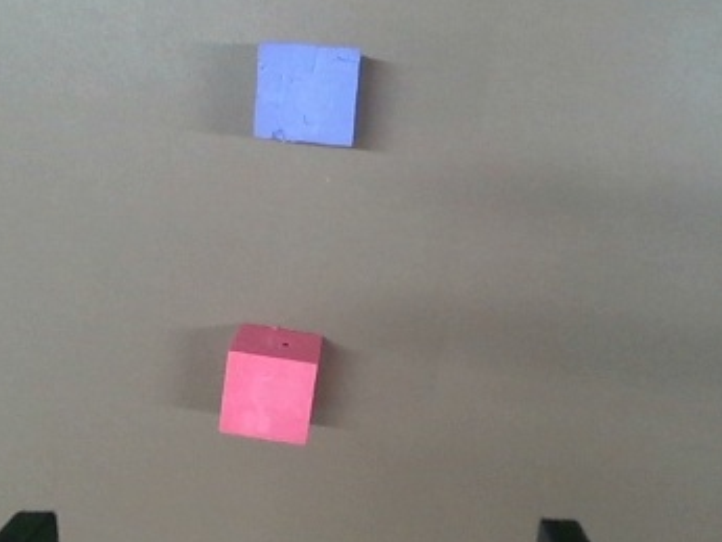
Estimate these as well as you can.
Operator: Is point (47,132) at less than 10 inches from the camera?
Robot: No
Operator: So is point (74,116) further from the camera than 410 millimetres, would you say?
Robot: Yes
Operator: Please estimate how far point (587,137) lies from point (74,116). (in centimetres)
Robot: 36 centimetres
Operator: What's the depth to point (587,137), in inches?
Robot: 22 inches
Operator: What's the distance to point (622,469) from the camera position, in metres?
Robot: 0.62 metres
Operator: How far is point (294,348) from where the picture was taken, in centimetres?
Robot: 56 centimetres
